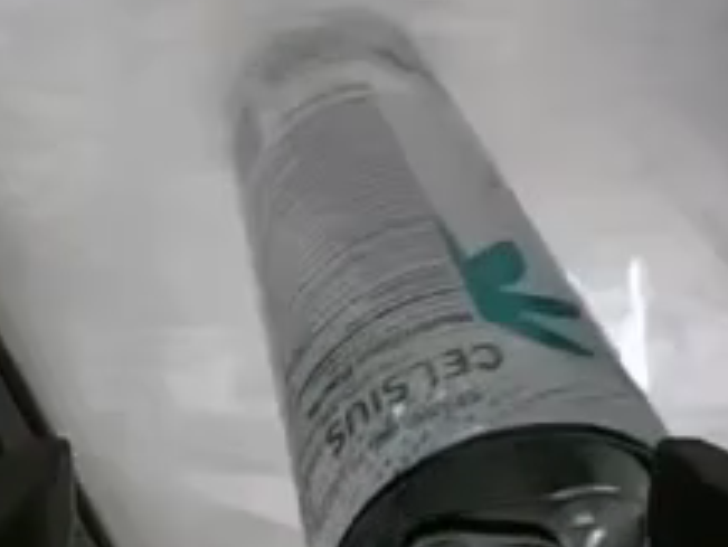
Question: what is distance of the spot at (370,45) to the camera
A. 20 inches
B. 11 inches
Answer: B

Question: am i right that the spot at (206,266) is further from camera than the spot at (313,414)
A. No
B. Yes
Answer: B

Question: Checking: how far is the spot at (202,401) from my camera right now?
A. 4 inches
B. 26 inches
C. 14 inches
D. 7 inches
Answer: C

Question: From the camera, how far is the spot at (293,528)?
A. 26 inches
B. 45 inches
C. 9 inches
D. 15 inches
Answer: D

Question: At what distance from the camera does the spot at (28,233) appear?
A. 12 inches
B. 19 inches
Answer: A

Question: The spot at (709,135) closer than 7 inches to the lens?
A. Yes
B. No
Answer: B

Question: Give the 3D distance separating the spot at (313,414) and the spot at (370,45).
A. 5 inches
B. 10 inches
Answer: A

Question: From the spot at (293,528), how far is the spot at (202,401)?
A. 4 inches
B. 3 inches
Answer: B

